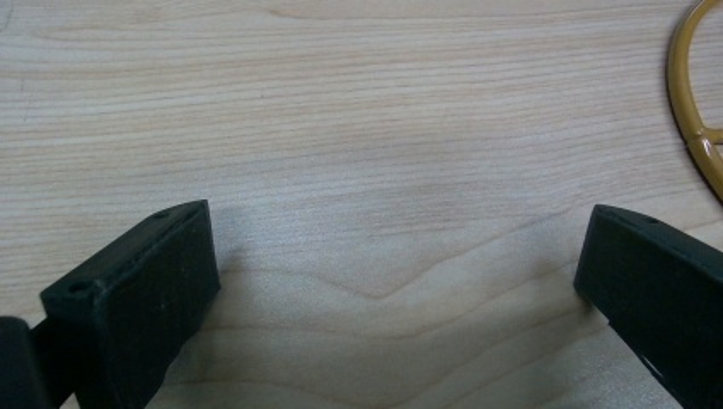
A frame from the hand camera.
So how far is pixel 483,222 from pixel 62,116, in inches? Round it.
7 in
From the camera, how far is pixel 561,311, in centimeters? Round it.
13 cm
